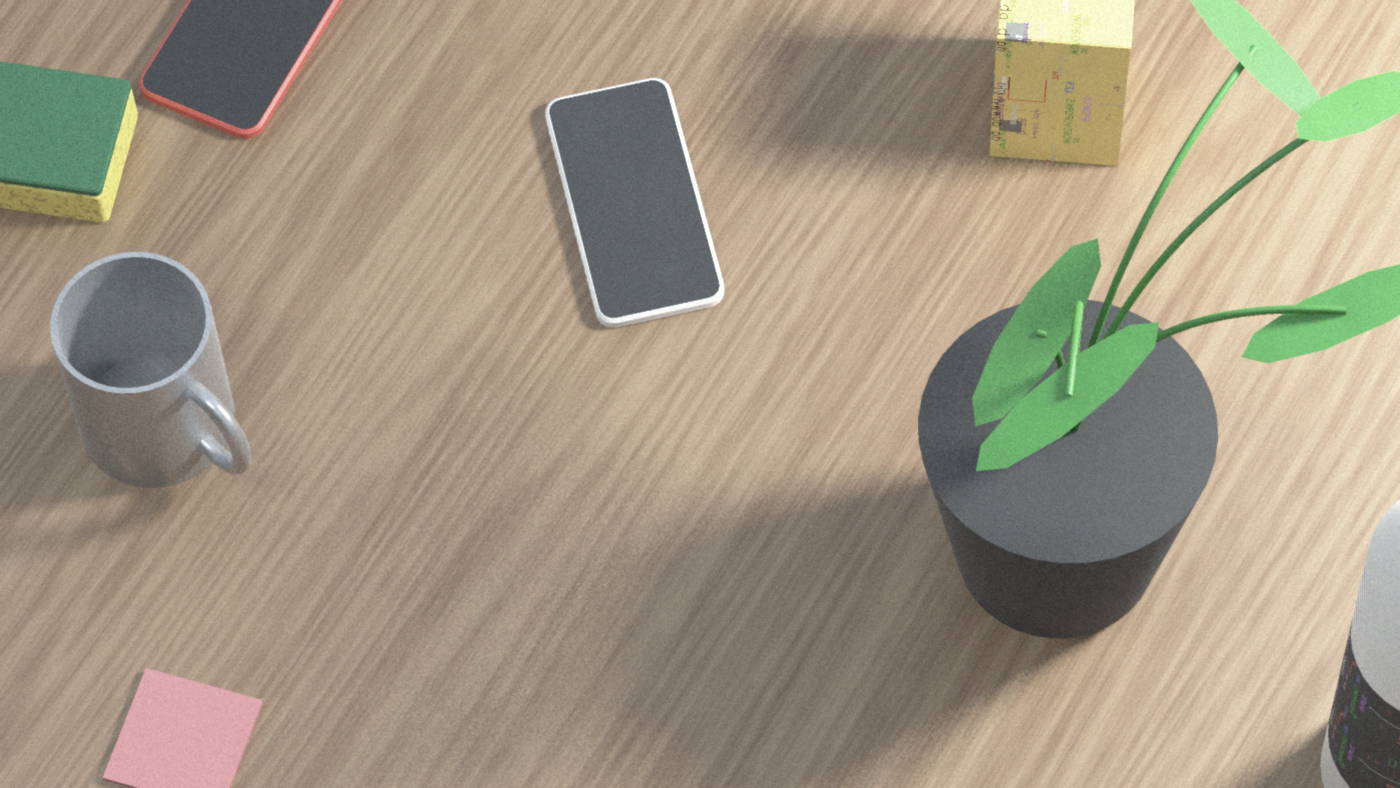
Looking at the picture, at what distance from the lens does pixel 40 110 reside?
2.527 meters

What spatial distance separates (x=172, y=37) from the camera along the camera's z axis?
2.578 metres

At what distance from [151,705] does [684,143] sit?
426mm

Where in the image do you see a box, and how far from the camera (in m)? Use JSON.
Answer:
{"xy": [1061, 79], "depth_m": 2.463}

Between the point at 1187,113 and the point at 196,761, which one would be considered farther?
the point at 1187,113

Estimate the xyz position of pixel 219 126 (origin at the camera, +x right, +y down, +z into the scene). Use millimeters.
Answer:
(-261, -145, 2554)

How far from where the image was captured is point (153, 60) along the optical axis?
2.571 meters

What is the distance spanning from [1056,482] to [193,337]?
476 millimetres

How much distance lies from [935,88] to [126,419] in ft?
1.600

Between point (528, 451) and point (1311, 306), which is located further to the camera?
point (528, 451)

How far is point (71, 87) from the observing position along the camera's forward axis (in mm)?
2533

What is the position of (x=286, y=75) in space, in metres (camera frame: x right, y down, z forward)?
(-0.226, -0.174, 2.565)

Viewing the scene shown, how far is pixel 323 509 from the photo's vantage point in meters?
2.448

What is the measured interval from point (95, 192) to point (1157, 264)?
61.3cm

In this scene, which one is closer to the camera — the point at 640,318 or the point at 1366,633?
the point at 1366,633

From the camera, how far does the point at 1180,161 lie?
2.216 meters

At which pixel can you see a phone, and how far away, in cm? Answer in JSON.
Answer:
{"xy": [634, 203], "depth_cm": 252.1}

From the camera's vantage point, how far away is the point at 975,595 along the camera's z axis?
94.65 inches

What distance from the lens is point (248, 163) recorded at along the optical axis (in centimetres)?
254.9
